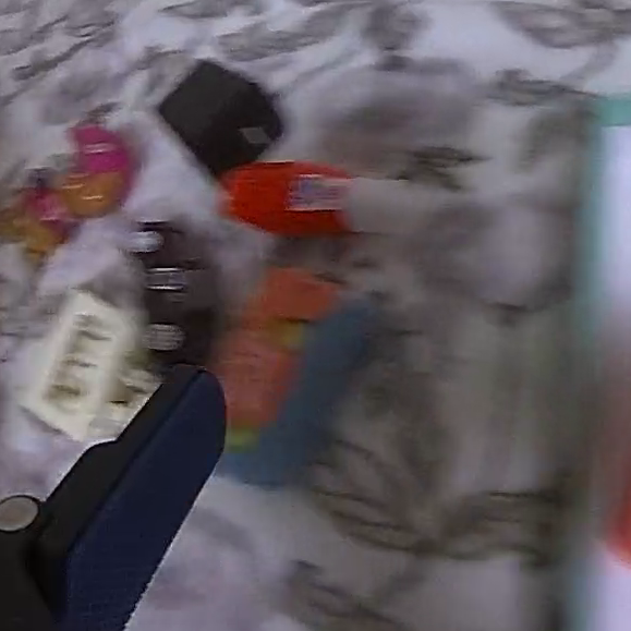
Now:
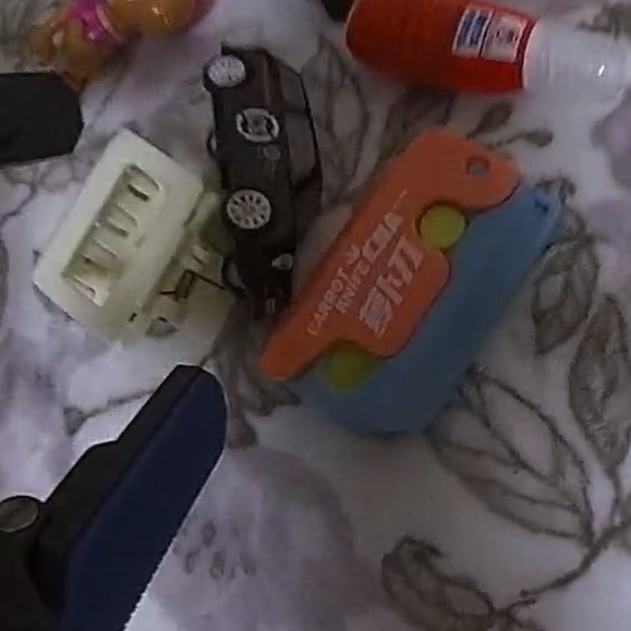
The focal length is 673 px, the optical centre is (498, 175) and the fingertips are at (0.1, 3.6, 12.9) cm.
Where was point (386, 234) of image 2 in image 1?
[253, 346]
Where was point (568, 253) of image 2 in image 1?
[390, 345]
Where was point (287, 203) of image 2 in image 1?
[197, 331]
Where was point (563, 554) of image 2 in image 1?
[404, 563]
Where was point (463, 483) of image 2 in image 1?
[329, 516]
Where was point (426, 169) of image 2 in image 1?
[278, 297]
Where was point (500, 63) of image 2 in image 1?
[328, 213]
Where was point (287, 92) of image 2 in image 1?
[190, 252]
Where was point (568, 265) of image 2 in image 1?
[387, 352]
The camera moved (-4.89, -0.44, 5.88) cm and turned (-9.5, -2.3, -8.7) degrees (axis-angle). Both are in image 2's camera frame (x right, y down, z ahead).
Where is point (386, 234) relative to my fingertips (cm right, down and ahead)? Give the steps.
Match in image 1: (253, 346)
Lens distortion: too large to triangulate
Depth ≈ 14.7 cm
Right of the camera = (x - centre x) * depth / focal length = (386 - 498) * 14.7 / 673 = -2.4 cm
Down from the camera = (y - centre y) * depth / focal length = (234 - 175) * 14.7 / 673 = 1.3 cm
From the fingertips = (right, down, depth) - fingertips = (-2.4, 1.3, 14.7) - (0.1, 3.6, 12.9) = (-2.5, -2.3, 1.8) cm
Between the fingers? no
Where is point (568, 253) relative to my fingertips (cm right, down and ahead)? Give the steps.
Match in image 1: (390, 345)
Lens distortion: small
With the camera's turn undone = (390, 345) rotated by (9.5, 2.3, 8.7) degrees = (405, 214)
Shift in x = 405 - 568 = -163 px
Pixels from centre = 405 - 498 = -93 px
Depth = (focal length * move right - pixels from centre * move ahead) / shift = (673 * (-4.89) - (-93) * 5.88) / (-163) = (-3290.97 - (-546.84)) / (-163) = -2744.13 / (-163) = 16.8 cm
Right of the camera = (x - centre x) * depth / focal length = (568 - 498) * 16.8 / 673 = 1.7 cm
Down from the camera = (y - centre y) * depth / focal length = (253 - 175) * 16.8 / 673 = 1.9 cm
From the fingertips = (right, down, depth) - fingertips = (1.7, 1.9, 16.8) - (0.1, 3.6, 12.9) = (1.6, -1.7, 3.9) cm
Between the fingers? no
